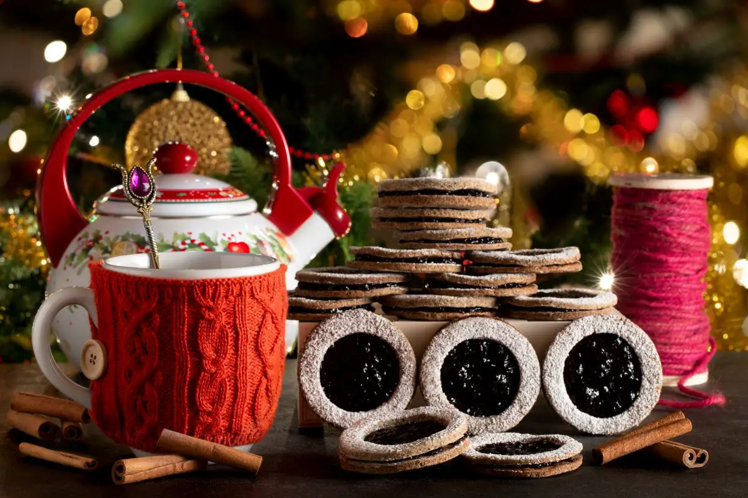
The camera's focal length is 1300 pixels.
1. If I'm looking through this camera, how far away is the ornate silver spoon at (142, 198)? Report lengths in cm. A rough figure will do. Write numbers in words.
eighty centimetres
2. As seen in the photo, which lies farther from the camera: the white ceramic teapot at (178, 206) or the linzer cookie at (403, 441)?
the white ceramic teapot
3. What distance separates the teapot lid at (182, 190) from the camera? Report lengths in cm. A rough figure will do. Write numbers in words.
ninety-three centimetres
4. Estimate the distance from the camera to the cinnamon stick at (208, 451). Report lengths in cm. A rough figure will do. Write numbers in words.
seventy-four centimetres
5. Tell me which of point (669, 258) and point (498, 333) sits nearer to the lens.
point (498, 333)
6. depth of point (666, 243)
Report lengths in cm. A rough figure will do. Write numbers in words.
ninety-four centimetres
7. Distance of the linzer cookie at (403, 441) relative to the teapot lid at (182, 190)? Report lengths in cm. A rough figure will do. Write numbers in words.
twenty-eight centimetres
